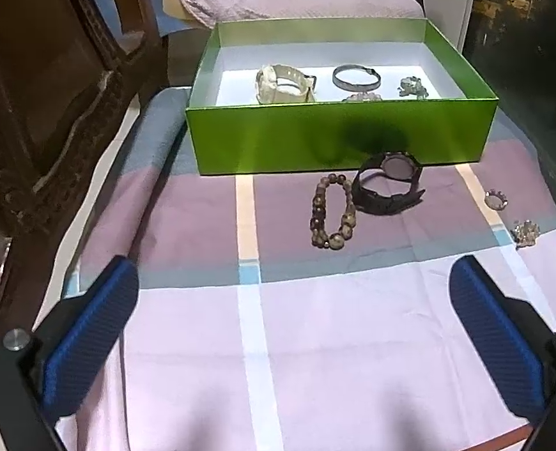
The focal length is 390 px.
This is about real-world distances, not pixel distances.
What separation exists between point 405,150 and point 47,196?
11.35 inches

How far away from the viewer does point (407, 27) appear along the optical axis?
17.04 inches

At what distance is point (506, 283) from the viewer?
0.267m

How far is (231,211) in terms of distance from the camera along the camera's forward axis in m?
0.322

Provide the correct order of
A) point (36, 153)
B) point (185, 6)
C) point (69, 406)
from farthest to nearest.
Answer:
1. point (185, 6)
2. point (36, 153)
3. point (69, 406)

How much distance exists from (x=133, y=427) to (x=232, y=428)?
0.199 feet

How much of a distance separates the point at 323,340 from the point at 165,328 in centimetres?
10.5

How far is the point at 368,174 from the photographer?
0.345 meters

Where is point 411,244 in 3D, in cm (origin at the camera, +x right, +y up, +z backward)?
(10.4, -1.7, -29.6)

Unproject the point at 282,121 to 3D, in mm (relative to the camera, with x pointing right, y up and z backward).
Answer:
(4, 83, -308)

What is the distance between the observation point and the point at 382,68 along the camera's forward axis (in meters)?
0.471

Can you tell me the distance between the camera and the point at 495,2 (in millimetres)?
973

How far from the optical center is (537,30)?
2.699 ft

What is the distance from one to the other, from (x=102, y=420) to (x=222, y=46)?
43.0 cm

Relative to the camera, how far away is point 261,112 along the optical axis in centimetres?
30.2

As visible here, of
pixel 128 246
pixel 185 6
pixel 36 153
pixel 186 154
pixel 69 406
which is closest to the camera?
pixel 69 406

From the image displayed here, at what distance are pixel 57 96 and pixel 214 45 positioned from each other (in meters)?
0.223

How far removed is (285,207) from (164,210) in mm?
102

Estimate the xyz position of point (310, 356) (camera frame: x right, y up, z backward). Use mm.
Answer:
(20, -85, -244)

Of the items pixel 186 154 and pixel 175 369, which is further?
pixel 186 154

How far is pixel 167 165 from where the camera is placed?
0.360 metres

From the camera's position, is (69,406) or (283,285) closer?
(69,406)

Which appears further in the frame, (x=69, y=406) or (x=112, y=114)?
(x=112, y=114)
